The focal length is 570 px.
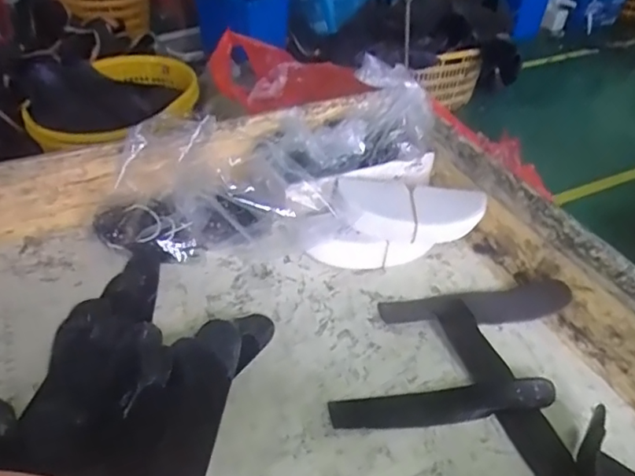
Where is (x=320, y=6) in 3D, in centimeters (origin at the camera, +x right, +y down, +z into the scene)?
(1.2, -90.2, 220.5)

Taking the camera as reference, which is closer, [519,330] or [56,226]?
[519,330]

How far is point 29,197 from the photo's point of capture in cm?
59.2

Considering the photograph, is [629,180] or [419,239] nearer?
[419,239]

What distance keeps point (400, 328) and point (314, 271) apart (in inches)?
4.22

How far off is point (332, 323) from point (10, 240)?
14.21 inches

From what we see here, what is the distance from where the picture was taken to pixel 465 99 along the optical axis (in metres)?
2.357

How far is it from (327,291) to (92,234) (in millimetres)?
261

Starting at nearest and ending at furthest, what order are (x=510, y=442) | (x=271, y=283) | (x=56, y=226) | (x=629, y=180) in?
(x=510, y=442)
(x=271, y=283)
(x=56, y=226)
(x=629, y=180)

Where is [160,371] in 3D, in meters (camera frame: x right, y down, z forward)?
(-0.124, 0.106, 0.446)

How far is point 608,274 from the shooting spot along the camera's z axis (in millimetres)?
468

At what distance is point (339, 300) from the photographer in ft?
1.752

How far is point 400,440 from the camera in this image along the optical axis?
0.424m

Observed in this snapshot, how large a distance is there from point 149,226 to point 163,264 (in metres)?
0.041

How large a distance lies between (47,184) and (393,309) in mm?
378

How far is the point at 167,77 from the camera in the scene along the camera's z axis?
2185mm

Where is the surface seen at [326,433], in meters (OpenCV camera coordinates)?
(0.007, 0.147, 0.426)

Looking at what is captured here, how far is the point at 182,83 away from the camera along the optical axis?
221.0 centimetres

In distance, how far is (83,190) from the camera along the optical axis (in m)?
0.607

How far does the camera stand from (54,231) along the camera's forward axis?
61.8cm

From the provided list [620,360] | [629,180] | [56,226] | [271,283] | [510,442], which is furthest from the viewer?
[629,180]

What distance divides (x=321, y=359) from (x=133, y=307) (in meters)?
0.180

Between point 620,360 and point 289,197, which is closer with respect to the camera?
point 620,360
